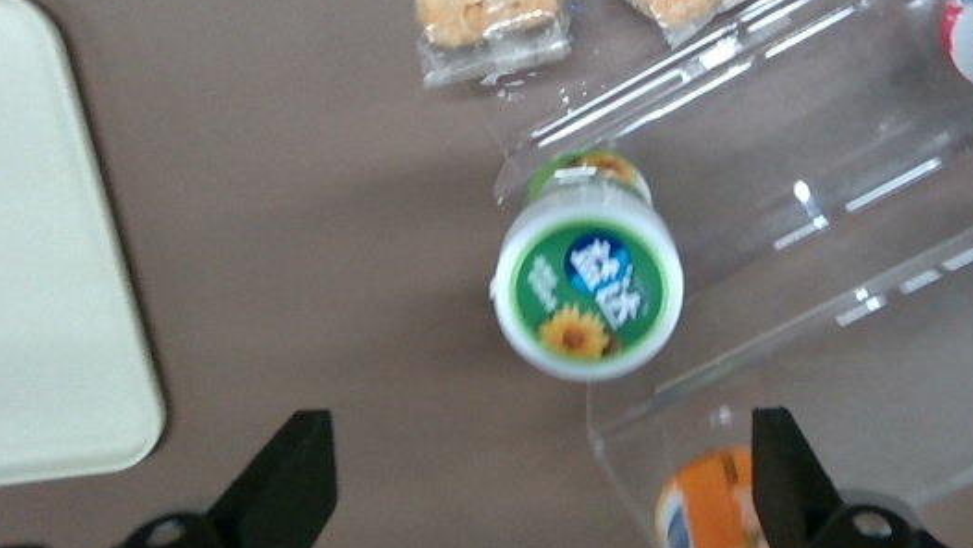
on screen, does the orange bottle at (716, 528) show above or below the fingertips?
In the image, the orange bottle at (716, 528) is below the fingertips.
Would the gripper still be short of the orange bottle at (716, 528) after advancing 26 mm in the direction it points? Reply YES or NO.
YES
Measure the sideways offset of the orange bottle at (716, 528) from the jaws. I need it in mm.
45 mm right, more or less.
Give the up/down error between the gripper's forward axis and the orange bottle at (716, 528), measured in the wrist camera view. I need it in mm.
Shift 57 mm down to line up.
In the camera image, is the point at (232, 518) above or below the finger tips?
The point at (232, 518) appears below the finger tips in the camera image.
